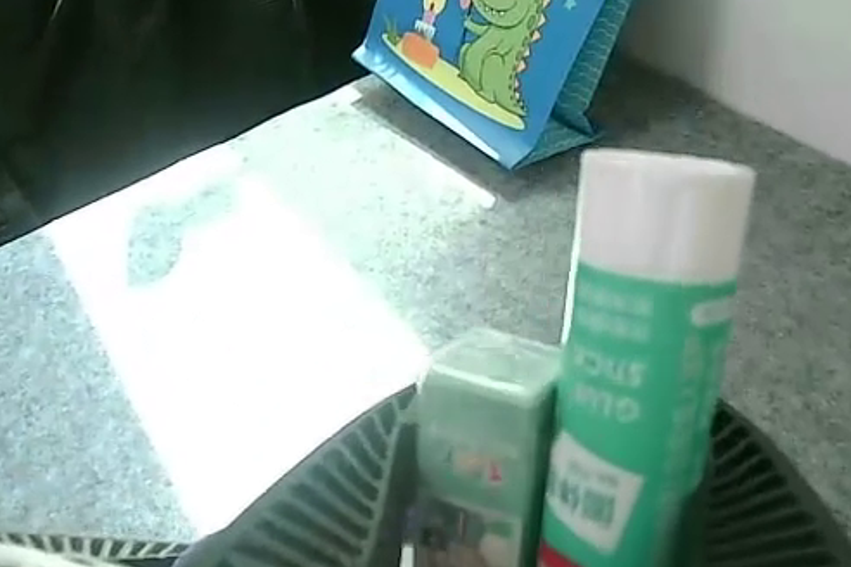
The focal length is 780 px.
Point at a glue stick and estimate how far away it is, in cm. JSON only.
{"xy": [659, 215], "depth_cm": 8.7}
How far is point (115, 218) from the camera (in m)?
0.521
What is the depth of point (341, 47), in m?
0.755
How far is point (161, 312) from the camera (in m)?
0.454
